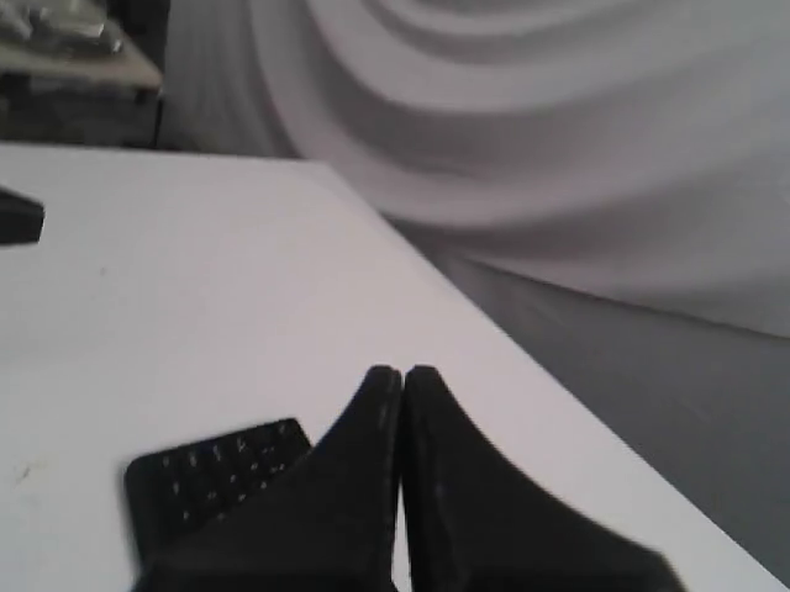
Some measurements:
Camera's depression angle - 31 deg
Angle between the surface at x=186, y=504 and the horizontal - 2 deg
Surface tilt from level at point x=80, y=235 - 0 deg
